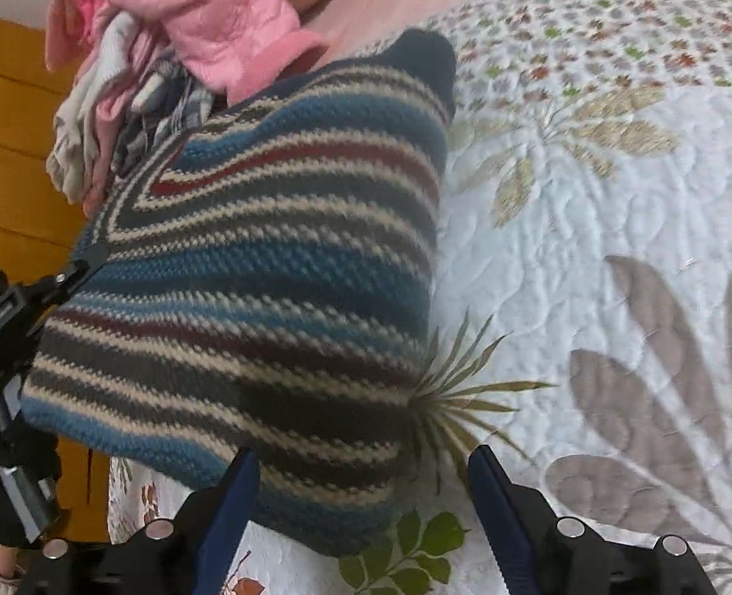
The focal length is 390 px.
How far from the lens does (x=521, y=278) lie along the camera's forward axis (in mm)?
175

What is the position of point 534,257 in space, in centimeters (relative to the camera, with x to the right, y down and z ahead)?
(8.0, -2.1, 17.2)

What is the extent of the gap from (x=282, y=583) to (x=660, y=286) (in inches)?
11.60

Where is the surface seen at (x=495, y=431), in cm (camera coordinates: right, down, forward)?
(5.9, 5.9, 15.9)

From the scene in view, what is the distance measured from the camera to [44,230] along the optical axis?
124.9cm

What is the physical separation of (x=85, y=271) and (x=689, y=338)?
33.3 centimetres

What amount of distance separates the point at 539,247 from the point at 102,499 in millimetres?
2151

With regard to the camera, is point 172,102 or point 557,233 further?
point 172,102

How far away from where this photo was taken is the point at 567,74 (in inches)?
7.37

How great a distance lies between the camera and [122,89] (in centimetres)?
44.3

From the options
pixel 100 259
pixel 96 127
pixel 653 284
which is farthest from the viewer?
pixel 96 127

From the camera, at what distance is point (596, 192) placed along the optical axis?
0.513ft

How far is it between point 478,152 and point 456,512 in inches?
7.72

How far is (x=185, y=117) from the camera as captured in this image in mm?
444

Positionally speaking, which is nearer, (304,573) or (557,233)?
(557,233)

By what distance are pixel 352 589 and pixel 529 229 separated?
0.736 feet

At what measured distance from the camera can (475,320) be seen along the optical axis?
18.4cm

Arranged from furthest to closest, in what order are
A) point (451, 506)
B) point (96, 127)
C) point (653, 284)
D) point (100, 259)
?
point (96, 127), point (100, 259), point (451, 506), point (653, 284)

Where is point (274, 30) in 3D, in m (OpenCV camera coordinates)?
(-0.114, -0.349, 0.400)

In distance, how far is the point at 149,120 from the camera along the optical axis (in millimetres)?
465

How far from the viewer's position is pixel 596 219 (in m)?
0.15

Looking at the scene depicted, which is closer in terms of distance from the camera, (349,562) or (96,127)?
(349,562)

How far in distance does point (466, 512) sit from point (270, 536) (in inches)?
6.48
